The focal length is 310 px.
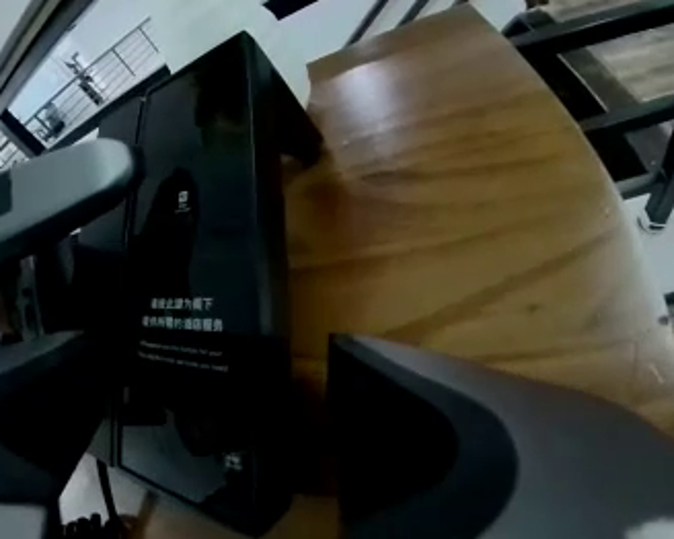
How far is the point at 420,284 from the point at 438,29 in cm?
26.9

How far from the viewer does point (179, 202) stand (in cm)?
10.7

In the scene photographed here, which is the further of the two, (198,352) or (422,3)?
(422,3)

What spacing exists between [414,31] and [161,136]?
30.3 centimetres

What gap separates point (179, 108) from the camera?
0.364 ft

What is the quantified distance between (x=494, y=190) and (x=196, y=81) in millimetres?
172

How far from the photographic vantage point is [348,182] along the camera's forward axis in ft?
0.740

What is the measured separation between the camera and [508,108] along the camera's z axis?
0.203 meters

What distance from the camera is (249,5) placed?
0.178m

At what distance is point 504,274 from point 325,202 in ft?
0.400

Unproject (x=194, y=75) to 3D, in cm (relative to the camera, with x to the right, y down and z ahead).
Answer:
(-6.0, -8.7, 11.1)

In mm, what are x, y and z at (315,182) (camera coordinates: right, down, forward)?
(-15, -66, 237)

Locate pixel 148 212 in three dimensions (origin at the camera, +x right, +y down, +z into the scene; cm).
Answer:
(-7.4, -2.0, 10.7)

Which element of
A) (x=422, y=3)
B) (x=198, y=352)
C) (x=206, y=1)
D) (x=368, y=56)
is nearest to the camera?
(x=198, y=352)

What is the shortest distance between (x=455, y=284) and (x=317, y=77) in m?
0.264

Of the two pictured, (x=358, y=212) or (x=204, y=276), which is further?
(x=358, y=212)

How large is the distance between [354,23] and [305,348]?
2056mm

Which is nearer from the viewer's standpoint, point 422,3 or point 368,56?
point 368,56

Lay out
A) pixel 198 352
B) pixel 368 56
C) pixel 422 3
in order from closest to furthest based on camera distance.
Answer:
pixel 198 352, pixel 368 56, pixel 422 3

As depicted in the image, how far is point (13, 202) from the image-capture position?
85 mm

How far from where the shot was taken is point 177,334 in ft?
0.342

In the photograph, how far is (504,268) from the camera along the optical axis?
16.1 centimetres

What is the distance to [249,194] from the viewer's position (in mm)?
103
